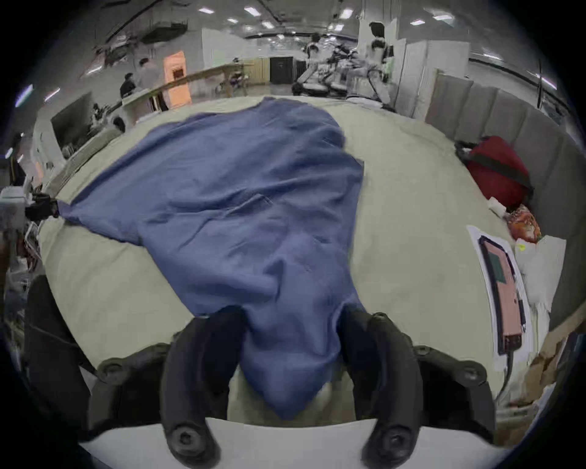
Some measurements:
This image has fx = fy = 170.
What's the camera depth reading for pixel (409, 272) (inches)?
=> about 5.3 in
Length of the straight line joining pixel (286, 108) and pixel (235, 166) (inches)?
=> about 8.7 in
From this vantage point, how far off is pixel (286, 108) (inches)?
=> about 12.4 in
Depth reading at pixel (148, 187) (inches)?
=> about 8.1 in
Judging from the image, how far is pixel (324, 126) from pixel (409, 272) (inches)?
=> about 9.8 in
